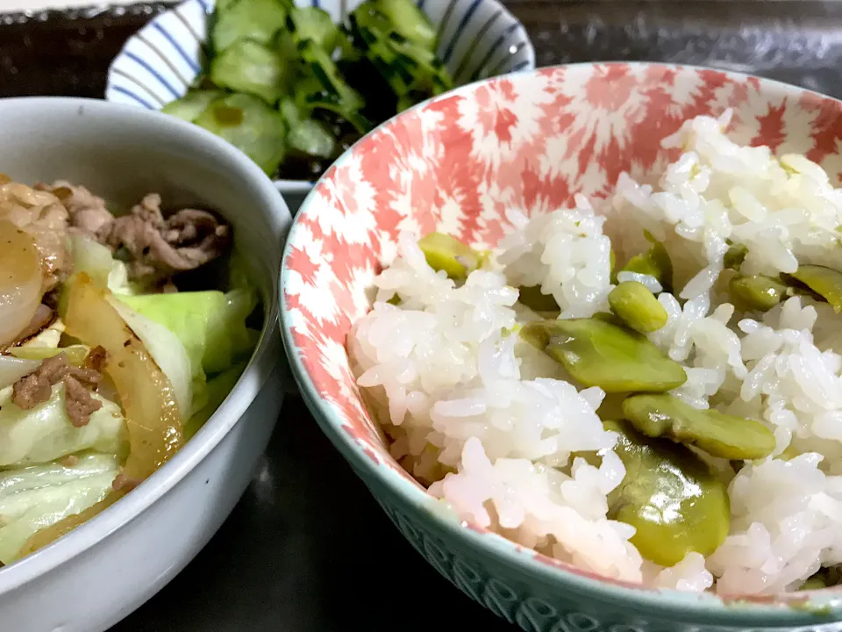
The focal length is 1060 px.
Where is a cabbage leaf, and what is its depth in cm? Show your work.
Location: (204, 324)
Edges: (122, 296), (255, 340)
Span in the image = √((255 − 122)² + (340 − 296)²) = 140 px
Actual span ≈ 2.8 cm
Depth = focal length × actual span / span in the image = 1060 × 2.8 / 140 = 21.2 cm
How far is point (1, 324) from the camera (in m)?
0.191
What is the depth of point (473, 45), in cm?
30.1
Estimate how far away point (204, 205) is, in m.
0.230
